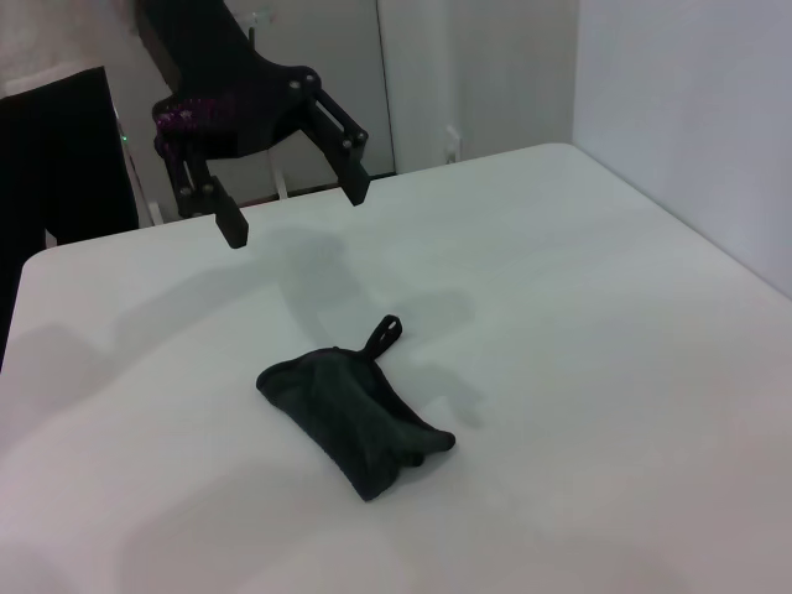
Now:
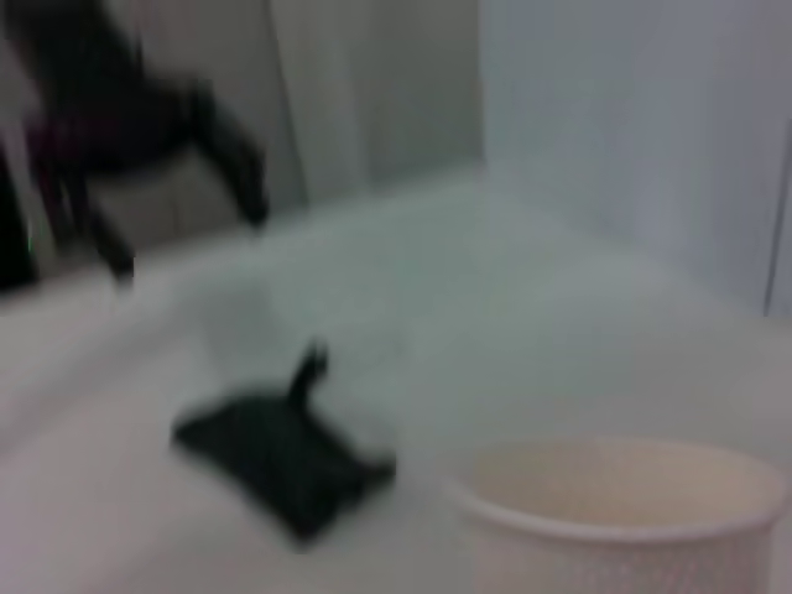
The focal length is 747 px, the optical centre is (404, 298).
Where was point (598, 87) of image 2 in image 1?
[682, 109]
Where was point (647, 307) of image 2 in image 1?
[701, 339]
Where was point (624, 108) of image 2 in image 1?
[705, 134]
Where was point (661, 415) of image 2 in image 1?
[697, 451]
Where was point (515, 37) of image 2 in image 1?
[606, 45]
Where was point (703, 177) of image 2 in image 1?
[774, 216]
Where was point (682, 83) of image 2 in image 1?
[764, 122]
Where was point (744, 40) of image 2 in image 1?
out of view
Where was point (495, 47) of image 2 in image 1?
[586, 51]
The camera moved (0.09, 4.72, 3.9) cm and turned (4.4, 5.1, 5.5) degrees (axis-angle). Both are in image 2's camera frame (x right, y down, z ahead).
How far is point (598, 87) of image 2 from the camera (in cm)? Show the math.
Match in image 1: (682, 109)
Lens distortion: small
Corrected for the turn = (682, 109) rotated by (-4.4, -5.1, -5.5) degrees = (589, 152)
Shift in y = 152 − 87 = 65 px
Pixels from centre = 152 − 298 = -146 px
Depth = (focal length × move down − pixels from centre × move ahead) ÷ shift = (747 × 4.72 − (-146) × 3.9) ÷ 65 = (3525.84 − (-569.4)) ÷ 65 = 4095.24 ÷ 65 = 63.0 cm
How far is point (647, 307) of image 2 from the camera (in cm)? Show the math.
Match in image 1: (701, 339)
Lens distortion: small
Corrected for the turn = (701, 339) rotated by (-4.4, -5.1, -5.5) degrees = (633, 370)
Shift in y = 370 − 307 = 63 px
Pixels from centre = 370 − 298 = 72 px
Depth = (focal length × move down − pixels from centre × move ahead) ÷ shift = (747 × 4.72 − 72 × 3.9) ÷ 63 = (3525.84 − 280.8) ÷ 63 = 3245.04 ÷ 63 = 51.5 cm
